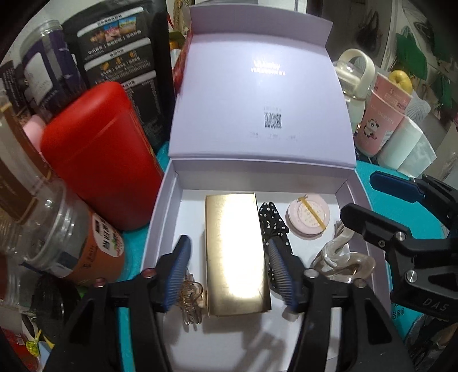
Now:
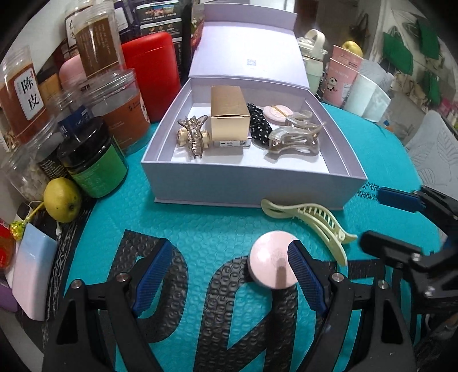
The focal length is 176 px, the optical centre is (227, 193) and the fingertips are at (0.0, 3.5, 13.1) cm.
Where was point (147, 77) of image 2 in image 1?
[99, 182]
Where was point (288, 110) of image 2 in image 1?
[322, 203]
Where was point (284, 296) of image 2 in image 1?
out of view
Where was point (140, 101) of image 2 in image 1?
[97, 239]
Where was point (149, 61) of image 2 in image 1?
[95, 155]
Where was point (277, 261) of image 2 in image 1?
out of view
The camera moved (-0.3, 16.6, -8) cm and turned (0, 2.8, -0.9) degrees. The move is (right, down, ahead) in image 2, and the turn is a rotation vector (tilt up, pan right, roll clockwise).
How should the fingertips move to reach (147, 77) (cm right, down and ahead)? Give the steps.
Match in image 1: (99, 182)
Lens distortion: too large to triangulate
Depth ≈ 20.1 cm
Right of the camera ≈ -12.0 cm
Down from the camera ≈ -17.4 cm
From the fingertips = (right, down, depth) − fingertips = (-12.0, -17.4, 20.1) − (0.0, 3.5, 13.1) = (-12.0, -20.9, 7.0) cm
Between the fingers? no
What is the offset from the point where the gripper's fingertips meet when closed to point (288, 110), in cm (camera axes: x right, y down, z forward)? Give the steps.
Match in image 1: (322, 203)
Lens distortion: too large to triangulate
Depth ≈ 28.1 cm
Right of the camera ≈ 11.1 cm
Down from the camera ≈ -15.2 cm
From the fingertips = (right, down, depth) − fingertips = (11.1, -15.2, 28.1) − (0.0, 3.5, 13.1) = (11.1, -18.7, 15.0) cm
Between the fingers? no
